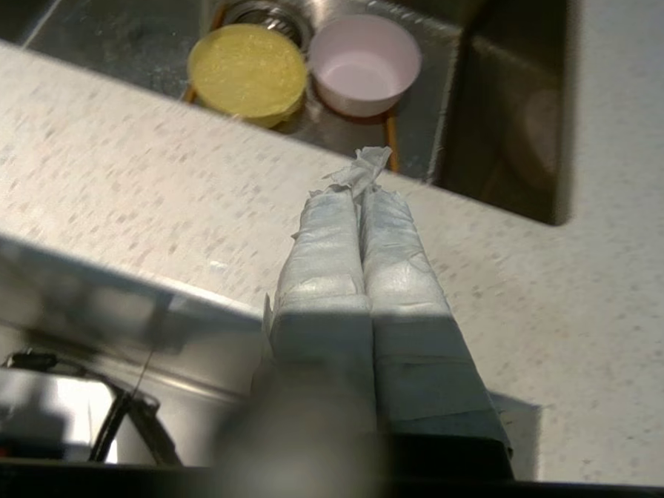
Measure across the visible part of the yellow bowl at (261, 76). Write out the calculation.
Real span ≈ 12.4 cm
Edges: (191, 52), (303, 91)
Apparent span = sqrt((303 - 191)^2 + (91 - 52)^2) = 119 px
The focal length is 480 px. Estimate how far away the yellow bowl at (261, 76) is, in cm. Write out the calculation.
Distance from the camera = focal length * real span / apparent span = 480 * 12.4 / 119 = 50.0 cm
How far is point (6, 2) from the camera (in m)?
0.482
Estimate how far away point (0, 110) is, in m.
0.241
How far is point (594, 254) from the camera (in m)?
0.267
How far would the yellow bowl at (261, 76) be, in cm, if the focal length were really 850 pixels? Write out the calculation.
Distance from the camera = focal length * real span / apparent span = 850 * 12.4 / 119 = 88.6 cm
